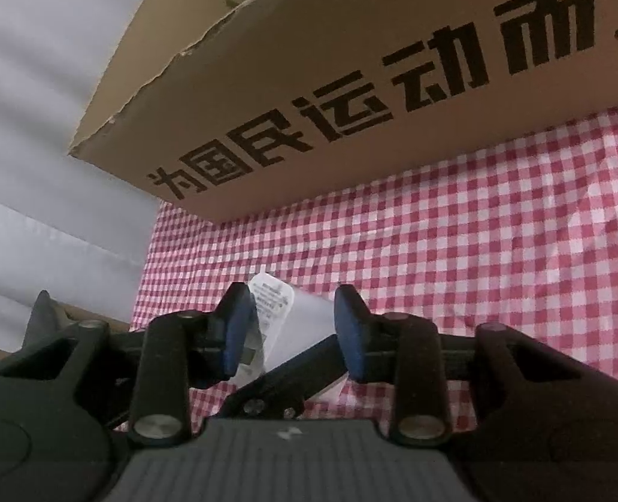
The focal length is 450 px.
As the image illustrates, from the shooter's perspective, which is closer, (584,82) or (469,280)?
(584,82)

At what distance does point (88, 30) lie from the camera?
3.539ft

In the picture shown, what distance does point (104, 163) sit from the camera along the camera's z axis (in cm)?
23.3

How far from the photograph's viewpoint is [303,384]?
0.121 metres

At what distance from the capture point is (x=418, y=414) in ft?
0.215

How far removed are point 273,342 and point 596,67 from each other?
0.456 ft

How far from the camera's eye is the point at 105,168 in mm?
237

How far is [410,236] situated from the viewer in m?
0.190

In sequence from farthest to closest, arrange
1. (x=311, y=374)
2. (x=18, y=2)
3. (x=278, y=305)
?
(x=18, y=2) → (x=278, y=305) → (x=311, y=374)

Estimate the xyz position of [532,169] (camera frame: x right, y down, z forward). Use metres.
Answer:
(0.087, -0.029, 0.157)

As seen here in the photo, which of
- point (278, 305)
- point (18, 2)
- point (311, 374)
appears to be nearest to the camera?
point (311, 374)

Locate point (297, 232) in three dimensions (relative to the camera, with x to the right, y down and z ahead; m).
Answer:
(-0.006, -0.010, 0.244)

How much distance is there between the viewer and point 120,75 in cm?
25.5

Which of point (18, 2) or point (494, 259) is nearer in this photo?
point (494, 259)

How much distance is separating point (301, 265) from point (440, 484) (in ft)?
0.610

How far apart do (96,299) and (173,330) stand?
42.58 inches

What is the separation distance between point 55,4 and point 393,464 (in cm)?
140.2

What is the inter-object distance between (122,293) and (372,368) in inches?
42.87

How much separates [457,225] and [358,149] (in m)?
0.053

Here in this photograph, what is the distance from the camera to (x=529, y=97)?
13.9 cm

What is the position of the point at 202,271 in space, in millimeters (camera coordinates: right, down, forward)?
(-72, 15, 300)

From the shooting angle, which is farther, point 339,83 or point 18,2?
point 18,2

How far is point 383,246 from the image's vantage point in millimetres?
200
